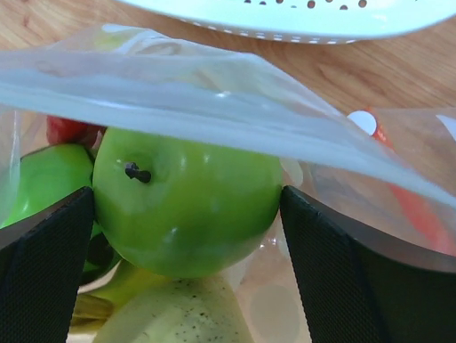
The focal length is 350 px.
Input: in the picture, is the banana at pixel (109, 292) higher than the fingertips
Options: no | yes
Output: no
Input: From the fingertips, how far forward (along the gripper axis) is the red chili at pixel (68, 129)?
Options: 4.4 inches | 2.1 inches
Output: 2.1 inches
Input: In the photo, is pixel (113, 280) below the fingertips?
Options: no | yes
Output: yes
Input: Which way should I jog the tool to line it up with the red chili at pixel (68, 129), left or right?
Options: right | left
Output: left
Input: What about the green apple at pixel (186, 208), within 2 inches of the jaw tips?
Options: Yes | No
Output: Yes
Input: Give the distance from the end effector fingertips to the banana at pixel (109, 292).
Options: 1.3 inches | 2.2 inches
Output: 2.2 inches
